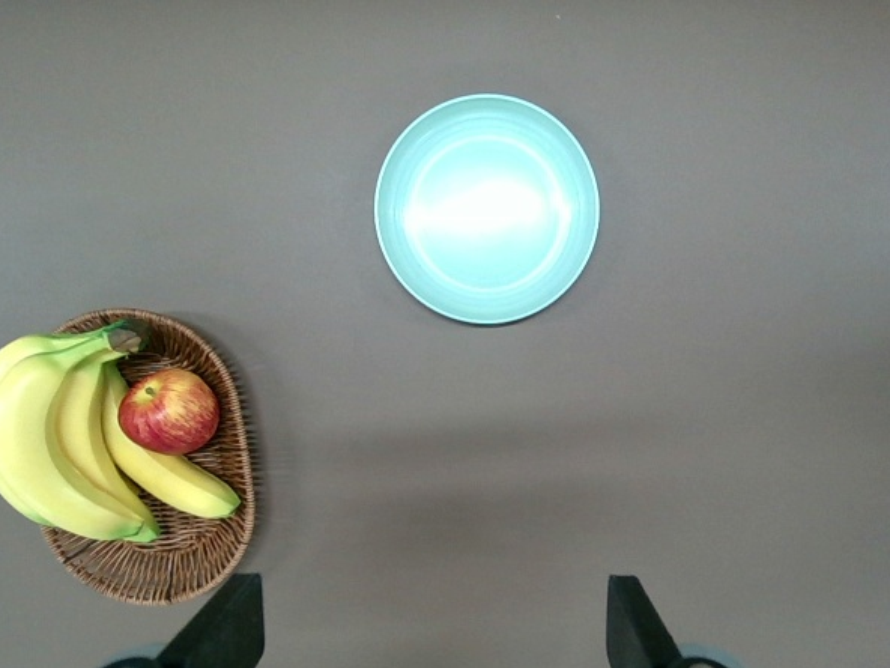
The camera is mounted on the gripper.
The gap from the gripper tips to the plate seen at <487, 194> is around four hundred twenty-one millimetres.
